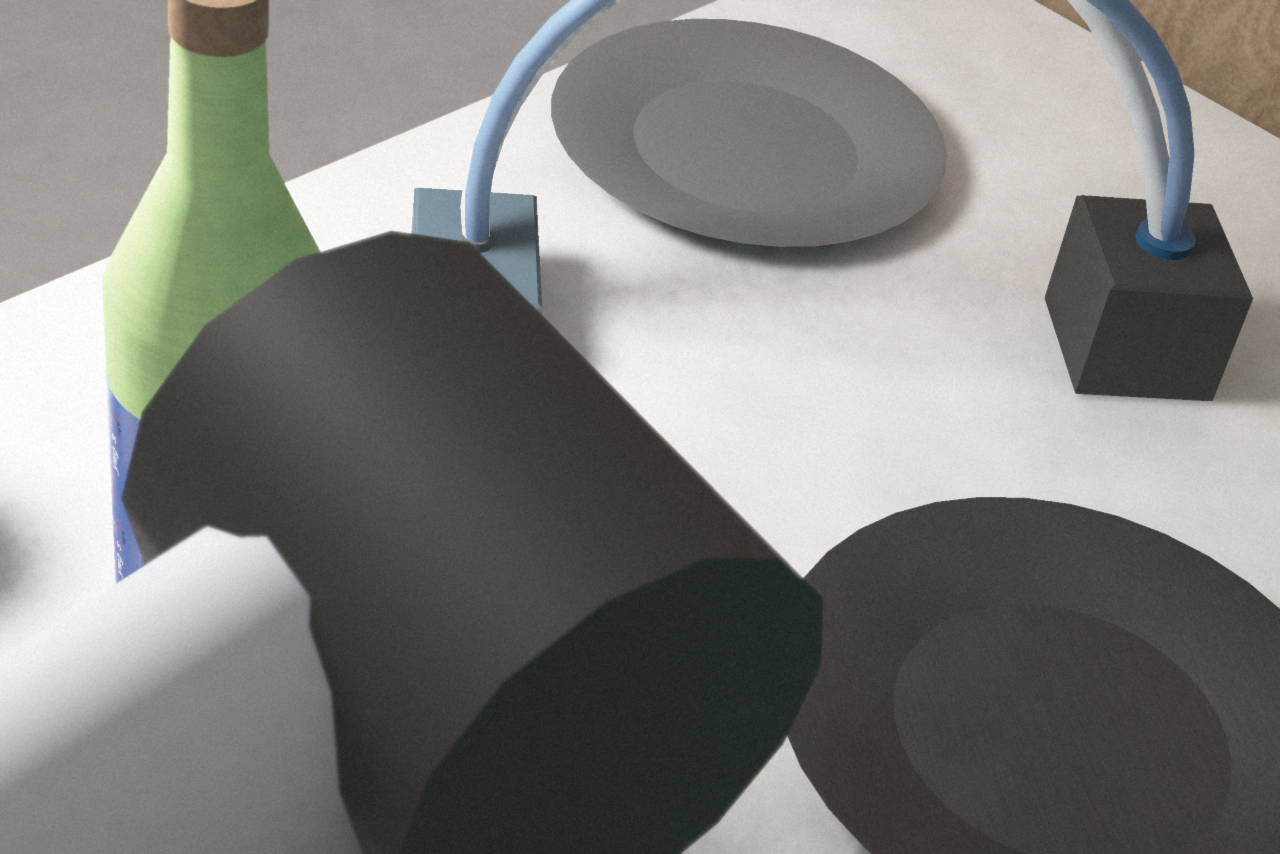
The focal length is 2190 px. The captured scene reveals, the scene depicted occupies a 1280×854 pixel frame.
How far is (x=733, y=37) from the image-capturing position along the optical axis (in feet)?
4.00

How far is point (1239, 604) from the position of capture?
3.033 feet

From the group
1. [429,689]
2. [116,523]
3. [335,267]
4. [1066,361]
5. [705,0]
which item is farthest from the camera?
[705,0]

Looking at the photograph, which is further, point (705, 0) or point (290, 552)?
point (705, 0)

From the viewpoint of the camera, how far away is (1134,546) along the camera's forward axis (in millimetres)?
944

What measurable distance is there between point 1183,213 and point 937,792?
1.054 ft

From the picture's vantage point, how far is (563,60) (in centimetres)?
296.5

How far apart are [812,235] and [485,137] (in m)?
0.20

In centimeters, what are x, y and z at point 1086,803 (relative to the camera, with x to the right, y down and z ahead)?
(17.3, 14.6, 84.7)

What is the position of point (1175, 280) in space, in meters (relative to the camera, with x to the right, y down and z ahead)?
(0.247, -0.067, 1.007)

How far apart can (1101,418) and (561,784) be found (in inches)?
27.21

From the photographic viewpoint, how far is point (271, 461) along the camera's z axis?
1.283ft

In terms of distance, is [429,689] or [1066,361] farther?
[1066,361]

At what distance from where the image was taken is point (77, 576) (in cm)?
87.4

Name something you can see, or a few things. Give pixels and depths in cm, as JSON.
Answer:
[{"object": "plate", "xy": [748, 132], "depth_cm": 116.8}]

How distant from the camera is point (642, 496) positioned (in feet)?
1.23

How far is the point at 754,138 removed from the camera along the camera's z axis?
1165 millimetres

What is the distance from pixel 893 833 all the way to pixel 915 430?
249 millimetres
